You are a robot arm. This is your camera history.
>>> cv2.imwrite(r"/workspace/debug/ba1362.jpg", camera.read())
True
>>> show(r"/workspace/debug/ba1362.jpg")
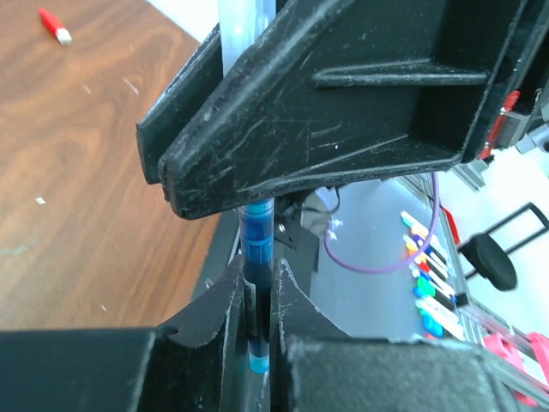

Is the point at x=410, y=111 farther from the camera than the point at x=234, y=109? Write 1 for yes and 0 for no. 1
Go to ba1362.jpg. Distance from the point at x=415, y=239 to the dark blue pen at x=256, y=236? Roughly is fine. 685 mm or so.
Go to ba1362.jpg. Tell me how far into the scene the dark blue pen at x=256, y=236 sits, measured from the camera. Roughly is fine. Around 98 mm.
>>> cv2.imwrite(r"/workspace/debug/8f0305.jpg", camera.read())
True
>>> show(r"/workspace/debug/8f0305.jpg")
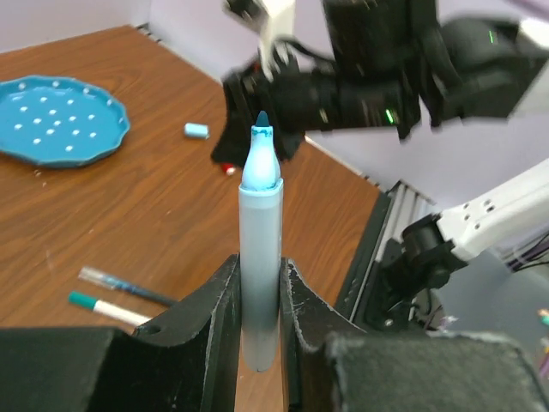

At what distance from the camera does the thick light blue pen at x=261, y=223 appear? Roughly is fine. 116 mm from the camera.
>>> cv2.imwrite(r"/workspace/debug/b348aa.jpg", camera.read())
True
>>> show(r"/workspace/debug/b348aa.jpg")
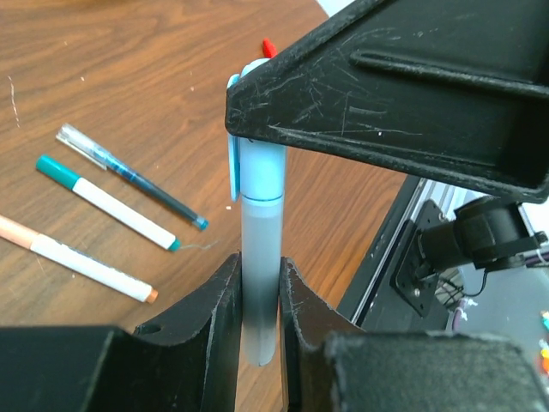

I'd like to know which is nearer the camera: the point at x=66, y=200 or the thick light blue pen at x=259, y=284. The thick light blue pen at x=259, y=284 is closer.
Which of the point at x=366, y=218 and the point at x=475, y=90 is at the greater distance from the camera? The point at x=366, y=218 lies farther out.
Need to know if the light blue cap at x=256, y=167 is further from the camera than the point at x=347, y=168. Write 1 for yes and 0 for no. 0
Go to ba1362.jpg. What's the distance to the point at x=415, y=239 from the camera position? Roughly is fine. Somewhere near 713 mm.
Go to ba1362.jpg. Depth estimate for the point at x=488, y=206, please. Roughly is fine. Approximately 2385 mm.
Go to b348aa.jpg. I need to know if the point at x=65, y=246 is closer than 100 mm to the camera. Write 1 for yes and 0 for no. 0
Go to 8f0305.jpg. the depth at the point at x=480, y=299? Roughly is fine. 630 mm, roughly.
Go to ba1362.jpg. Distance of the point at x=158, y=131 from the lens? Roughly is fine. 69 mm from the camera.
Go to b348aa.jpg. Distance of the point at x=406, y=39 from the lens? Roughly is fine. 77 mm or so.
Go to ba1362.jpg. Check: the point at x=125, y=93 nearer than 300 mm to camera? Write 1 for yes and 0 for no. 0
